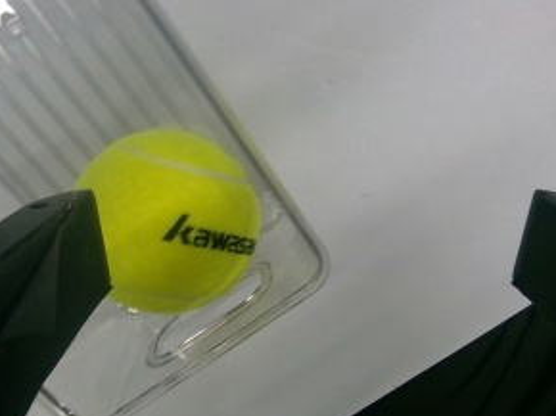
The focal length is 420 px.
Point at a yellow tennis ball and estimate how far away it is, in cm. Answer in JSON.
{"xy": [169, 221], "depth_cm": 13.1}
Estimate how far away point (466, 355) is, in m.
0.294
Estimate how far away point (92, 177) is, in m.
0.135
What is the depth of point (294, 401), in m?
0.233
